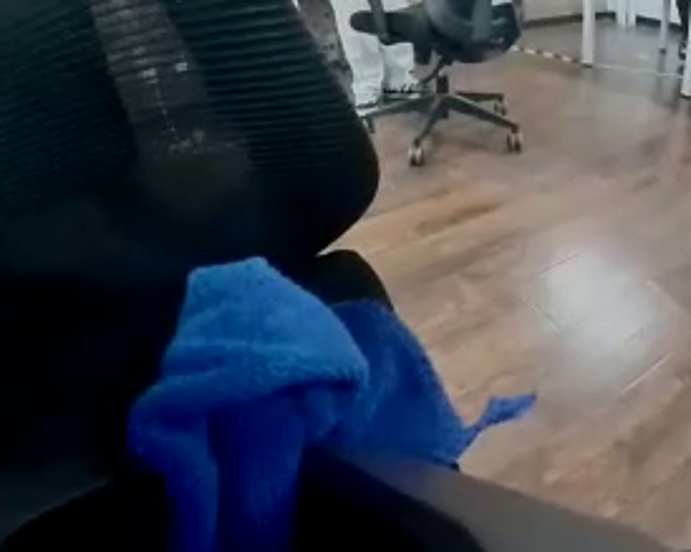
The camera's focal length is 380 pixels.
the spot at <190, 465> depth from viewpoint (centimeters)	7
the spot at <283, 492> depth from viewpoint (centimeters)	8
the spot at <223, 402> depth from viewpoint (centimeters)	8
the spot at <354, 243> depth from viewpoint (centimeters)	108
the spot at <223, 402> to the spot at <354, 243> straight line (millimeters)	1006
